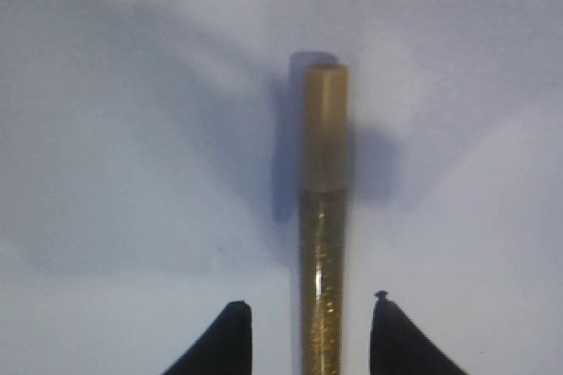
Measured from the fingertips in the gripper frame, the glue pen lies 0 inches right, 0 inches up and 1 inch forward.
